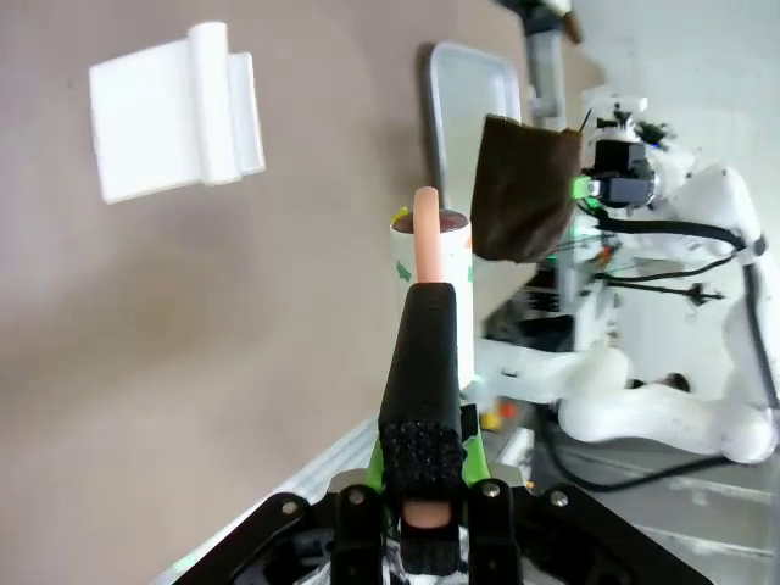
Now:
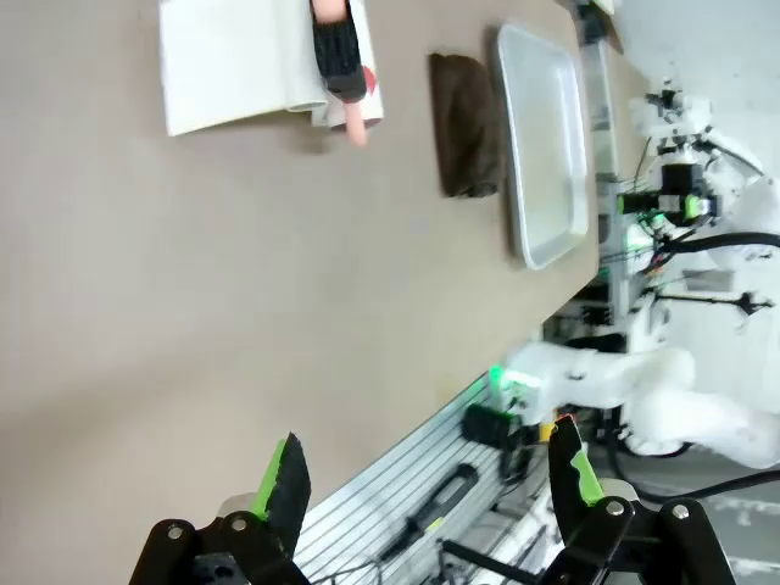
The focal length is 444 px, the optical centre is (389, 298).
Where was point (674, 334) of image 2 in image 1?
[625, 319]
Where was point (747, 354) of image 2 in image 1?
[699, 338]
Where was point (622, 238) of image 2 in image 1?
[569, 228]
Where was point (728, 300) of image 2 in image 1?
[678, 290]
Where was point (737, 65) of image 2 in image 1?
[698, 57]
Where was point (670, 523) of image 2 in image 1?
on the gripper
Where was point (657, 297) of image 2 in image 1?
[606, 284]
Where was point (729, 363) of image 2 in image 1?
[681, 347]
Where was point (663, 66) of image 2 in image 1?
[622, 56]
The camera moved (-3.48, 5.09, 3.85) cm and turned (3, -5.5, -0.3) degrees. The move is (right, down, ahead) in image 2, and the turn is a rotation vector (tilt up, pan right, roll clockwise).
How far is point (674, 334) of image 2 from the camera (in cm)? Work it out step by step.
In image 1: (625, 319)
Lens distortion: too large to triangulate
Estimated depth ≈ 315.3 cm
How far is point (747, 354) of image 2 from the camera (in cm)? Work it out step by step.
In image 1: (699, 338)
Lens distortion: too large to triangulate
Estimated depth ≈ 269.5 cm
